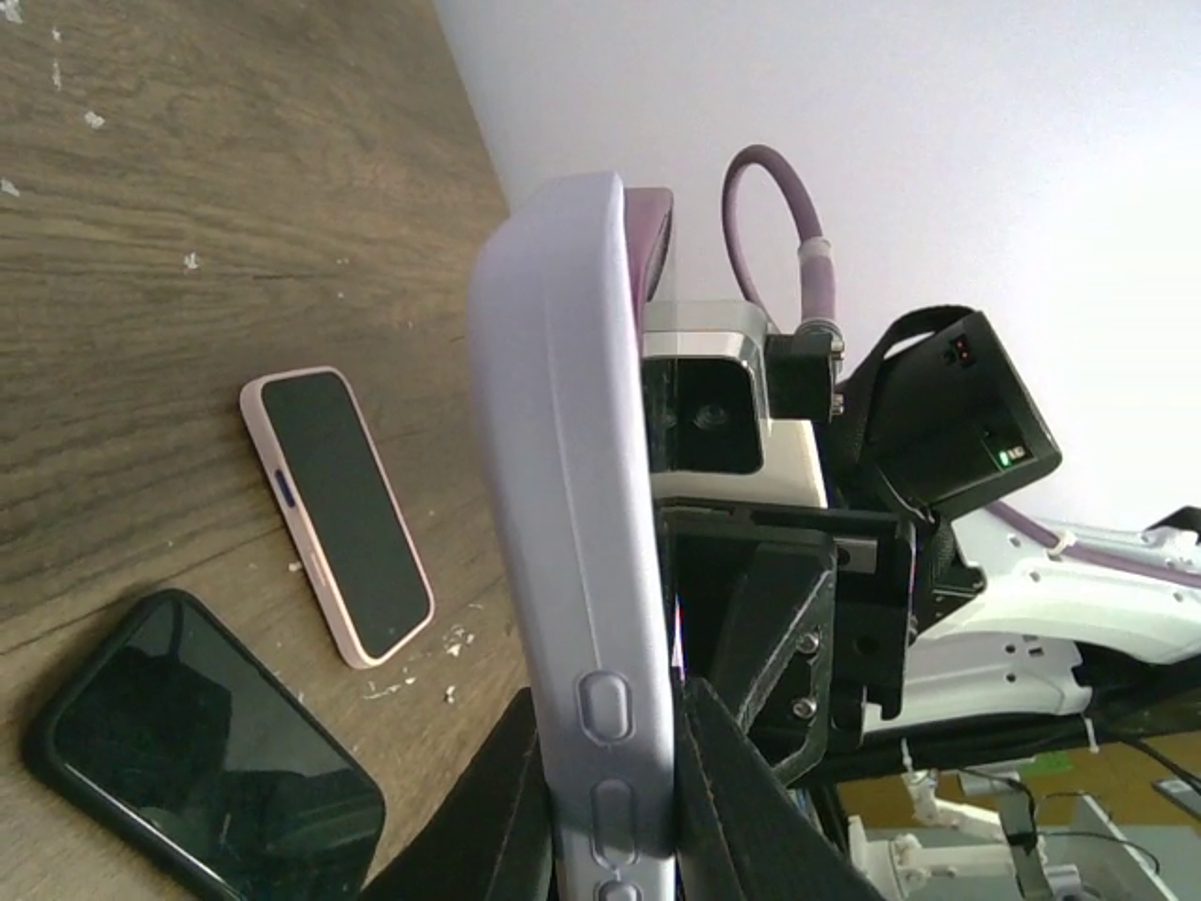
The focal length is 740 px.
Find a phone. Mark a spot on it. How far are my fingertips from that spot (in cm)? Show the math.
Where the fingertips would meet: at (612, 725), depth ≈ 9.5 cm
Phone: at (173, 736), depth ≈ 25.6 cm
Forward = object depth - fingertip depth = 25.6 - 9.5 = 16.1 cm
Right of the fingertips ≈ -15.4 cm
Down from the fingertips ≈ 6.4 cm
Straight-line distance = √(forward² + right² + down²) = √(16.1² + (-15.4)² + 6.4²) = 23.2 cm
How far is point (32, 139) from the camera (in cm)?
28.7
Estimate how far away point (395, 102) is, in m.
0.594
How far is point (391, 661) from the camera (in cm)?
39.0
